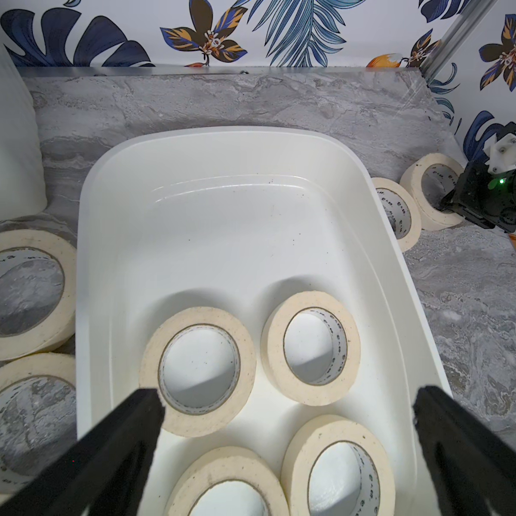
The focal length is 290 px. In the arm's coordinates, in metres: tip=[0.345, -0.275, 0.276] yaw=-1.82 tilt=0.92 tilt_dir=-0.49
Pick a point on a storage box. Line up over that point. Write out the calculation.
Storage box: pixel (239, 213)
Spot straight below the gripper: (219, 386)
Gap right in the picture ~ 0.008 m
Gap up in the picture ~ 0.202 m
Picture right, in the arm's axes = (cos(yaw), sin(yaw)) = (cos(-1.82), sin(-1.82)) = (-0.247, -0.969)
Picture up, in the arm's axes = (-sin(yaw), cos(yaw)) = (0.969, -0.247)
Move = gap right * picture right + gap up * picture up = 0.008 * (-0.247, -0.969) + 0.202 * (0.969, -0.247) = (0.194, -0.058) m
Goal = tip + move = (0.345, -0.275) + (0.194, -0.058) = (0.539, -0.333) m
Length of the move = sqrt(0.194**2 + (-0.058)**2) = 0.202 m
Lined up before moving (within 0.02 m)? 0.202 >= 0.02, so no
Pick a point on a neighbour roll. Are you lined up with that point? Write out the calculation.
Neighbour roll: pixel (413, 224)
Spot straight below the gripper: (219, 386)
Gap right in the picture ~ 0.266 m
Gap up in the picture ~ 0.205 m
Picture right, in the arm's axes = (cos(yaw), sin(yaw)) = (cos(-1.82), sin(-1.82)) = (-0.247, -0.969)
Picture up, in the arm's axes = (-sin(yaw), cos(yaw)) = (0.969, -0.247)
Move = gap right * picture right + gap up * picture up = 0.266 * (-0.247, -0.969) + 0.205 * (0.969, -0.247) = (0.133, -0.308) m
Goal = tip + move = (0.345, -0.275) + (0.133, -0.308) = (0.478, -0.583) m
Length of the move = sqrt(0.133**2 + (-0.308)**2) = 0.335 m
Lined up (within 0.02 m)? 0.335 >= 0.02, so no
